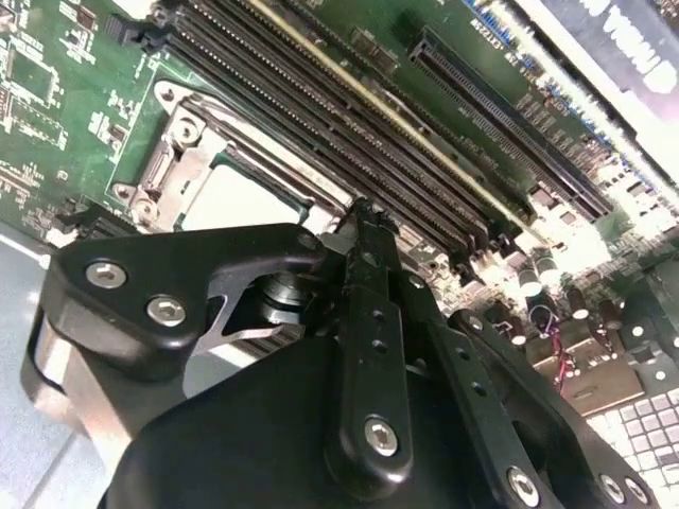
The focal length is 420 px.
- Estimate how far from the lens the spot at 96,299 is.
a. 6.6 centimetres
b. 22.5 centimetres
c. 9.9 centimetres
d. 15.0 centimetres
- a.
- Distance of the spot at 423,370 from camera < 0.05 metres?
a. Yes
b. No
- b.
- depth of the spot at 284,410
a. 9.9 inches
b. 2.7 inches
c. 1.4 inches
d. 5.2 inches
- b.
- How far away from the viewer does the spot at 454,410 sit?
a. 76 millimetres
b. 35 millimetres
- a.
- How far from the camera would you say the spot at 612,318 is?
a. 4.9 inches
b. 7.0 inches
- b.
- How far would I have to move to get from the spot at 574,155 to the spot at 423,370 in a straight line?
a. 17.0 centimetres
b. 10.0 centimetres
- b.
